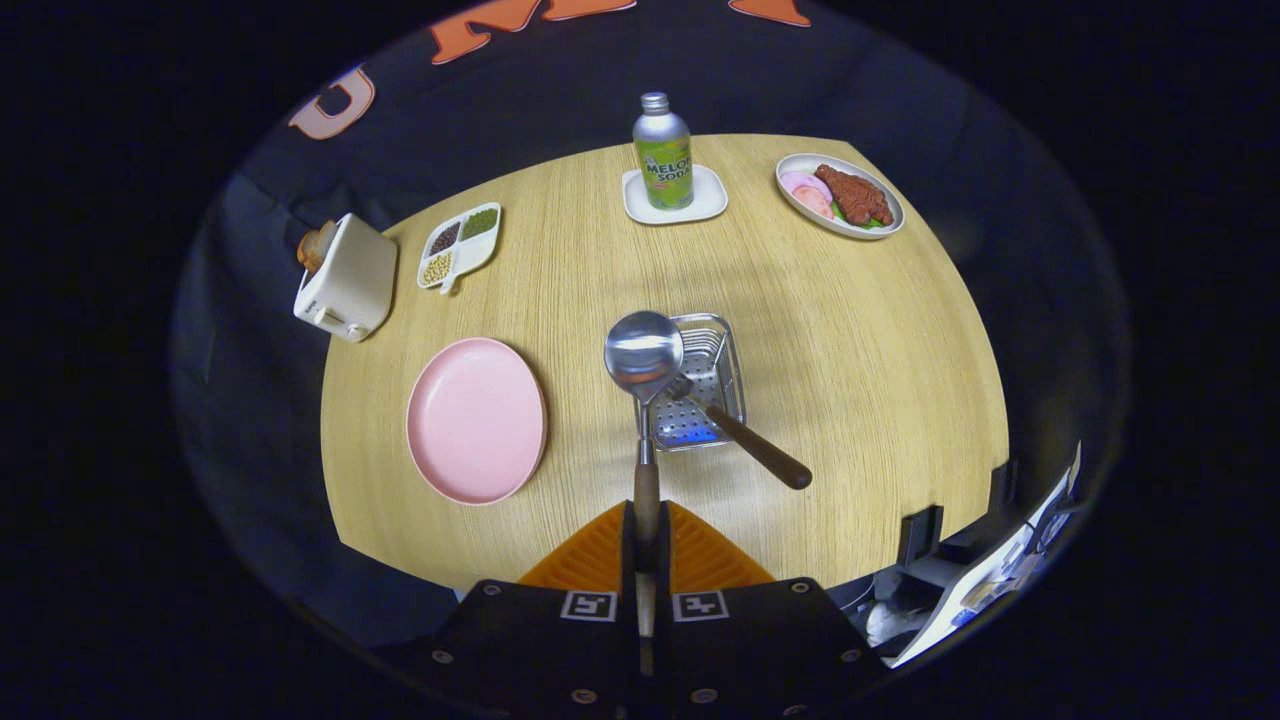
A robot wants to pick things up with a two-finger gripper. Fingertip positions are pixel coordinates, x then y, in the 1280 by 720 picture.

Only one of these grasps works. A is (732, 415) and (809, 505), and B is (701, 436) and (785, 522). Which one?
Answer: A

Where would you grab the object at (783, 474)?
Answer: [[716, 495], [796, 408]]

